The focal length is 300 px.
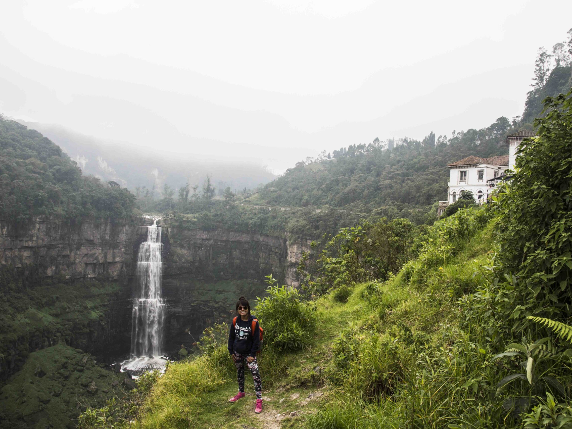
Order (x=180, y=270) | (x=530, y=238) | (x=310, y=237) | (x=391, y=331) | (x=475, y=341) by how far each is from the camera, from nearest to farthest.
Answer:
1. (x=530, y=238)
2. (x=475, y=341)
3. (x=391, y=331)
4. (x=310, y=237)
5. (x=180, y=270)

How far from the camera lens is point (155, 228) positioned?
42.7 m

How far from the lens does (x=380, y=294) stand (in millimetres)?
5373

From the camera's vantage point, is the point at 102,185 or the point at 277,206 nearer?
the point at 102,185

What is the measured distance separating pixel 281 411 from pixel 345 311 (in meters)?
2.75

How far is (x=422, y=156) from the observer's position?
51.7 metres

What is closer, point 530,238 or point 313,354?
point 530,238

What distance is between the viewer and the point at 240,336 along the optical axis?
12.9 feet

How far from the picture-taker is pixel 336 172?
60.8 meters

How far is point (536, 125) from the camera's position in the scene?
2.19m

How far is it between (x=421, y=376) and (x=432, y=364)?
280 millimetres

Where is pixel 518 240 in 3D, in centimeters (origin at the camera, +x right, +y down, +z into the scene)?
(175, 19, 221)

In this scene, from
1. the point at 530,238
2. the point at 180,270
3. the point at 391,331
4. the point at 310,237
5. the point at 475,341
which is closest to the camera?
the point at 530,238

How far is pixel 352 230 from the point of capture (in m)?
8.13

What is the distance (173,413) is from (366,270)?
584 cm

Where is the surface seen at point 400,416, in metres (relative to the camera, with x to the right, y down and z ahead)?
(0.86, 1.51, 2.24)

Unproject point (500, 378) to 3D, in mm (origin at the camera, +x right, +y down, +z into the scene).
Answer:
(1435, 1091, 1974)

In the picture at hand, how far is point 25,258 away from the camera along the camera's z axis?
32.9 metres

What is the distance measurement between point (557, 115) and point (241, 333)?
380 centimetres

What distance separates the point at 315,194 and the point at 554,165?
50505 mm

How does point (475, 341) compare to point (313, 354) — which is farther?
point (313, 354)

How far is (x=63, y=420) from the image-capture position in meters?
19.3

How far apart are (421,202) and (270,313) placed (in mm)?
32908
